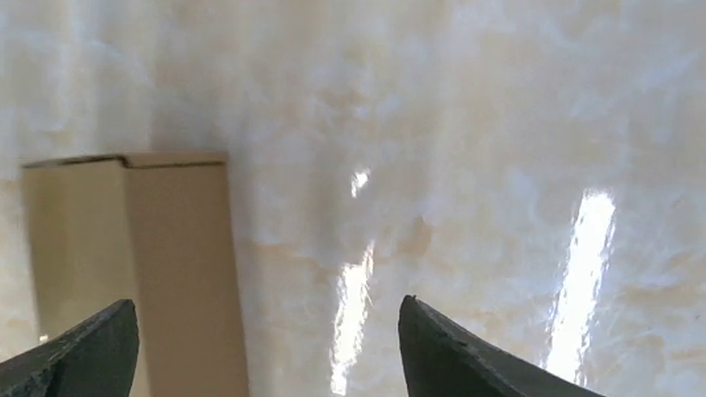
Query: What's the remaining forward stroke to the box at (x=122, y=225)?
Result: Roughly 4.9 centimetres
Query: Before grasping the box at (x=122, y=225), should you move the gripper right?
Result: No
